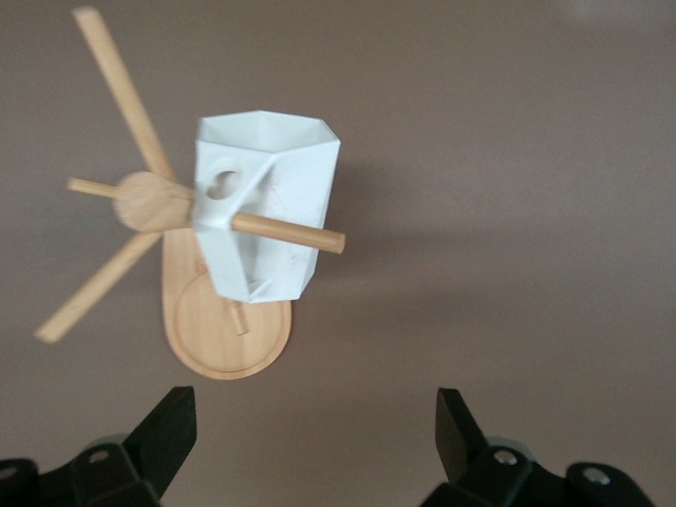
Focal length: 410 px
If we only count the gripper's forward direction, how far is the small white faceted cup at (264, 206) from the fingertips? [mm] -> ~57 millimeters
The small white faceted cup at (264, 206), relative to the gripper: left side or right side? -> left
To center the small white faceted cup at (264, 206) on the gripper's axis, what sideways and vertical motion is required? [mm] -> left: 30 millimeters / up: 84 millimeters
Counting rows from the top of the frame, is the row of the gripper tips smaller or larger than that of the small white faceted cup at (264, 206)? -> larger
